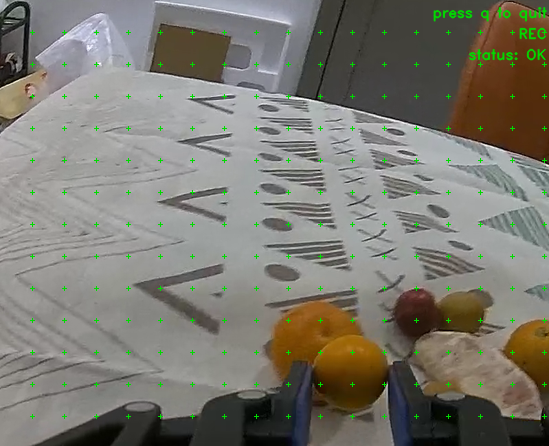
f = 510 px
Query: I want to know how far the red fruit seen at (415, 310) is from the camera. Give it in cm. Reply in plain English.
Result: Somewhere near 25.2 centimetres.
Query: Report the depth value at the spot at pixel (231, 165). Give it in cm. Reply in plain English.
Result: That's 36.8 centimetres.
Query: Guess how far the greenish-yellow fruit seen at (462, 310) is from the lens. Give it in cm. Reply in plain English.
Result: 25.5 centimetres or so.
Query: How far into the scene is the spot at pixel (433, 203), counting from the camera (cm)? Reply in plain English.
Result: Depth: 37.8 centimetres.
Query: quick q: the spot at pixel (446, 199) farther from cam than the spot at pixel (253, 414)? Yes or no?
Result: yes
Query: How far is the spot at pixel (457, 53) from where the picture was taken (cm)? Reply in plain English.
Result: Close to 160.7 centimetres.
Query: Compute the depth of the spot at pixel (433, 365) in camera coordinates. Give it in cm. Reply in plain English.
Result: The depth is 23.7 centimetres.
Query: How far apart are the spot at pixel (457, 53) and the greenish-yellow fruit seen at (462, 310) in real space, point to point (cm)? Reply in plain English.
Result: ~158.0 centimetres
